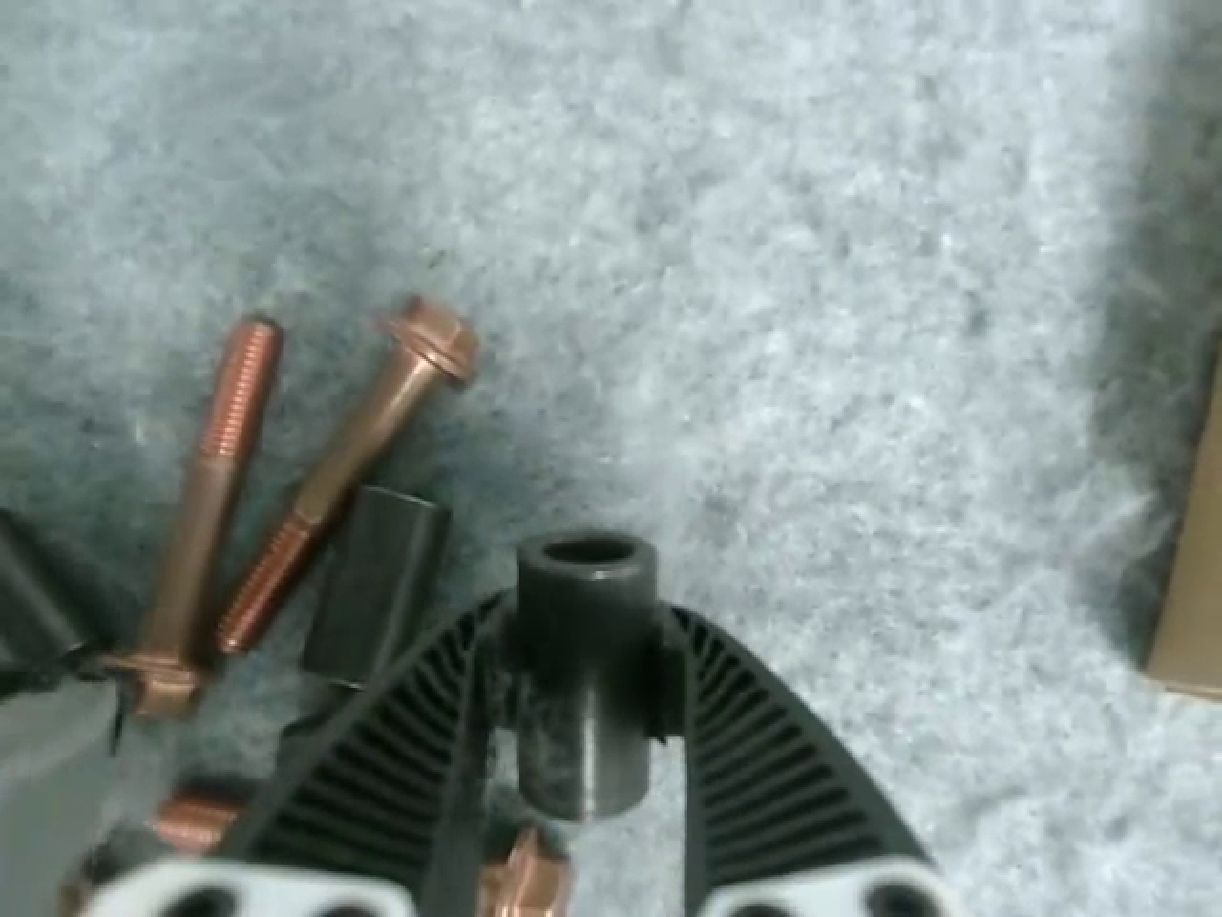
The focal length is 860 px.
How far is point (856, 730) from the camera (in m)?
0.15
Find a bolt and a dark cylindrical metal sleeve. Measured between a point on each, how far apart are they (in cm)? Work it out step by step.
Bolt: pixel (440, 344), depth: about 15.4 cm
Dark cylindrical metal sleeve: pixel (587, 583), depth: about 10.9 cm
Difference in the image plane: about 4.6 cm
Depth difference = 15.4 - 10.9 = 4.5 cm
Distance = sqrt(difference in the image plane^2 + depth difference^2) = sqrt(4.6^2 + 4.5^2) = 6.4 cm
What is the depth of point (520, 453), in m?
0.16
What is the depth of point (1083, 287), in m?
0.16
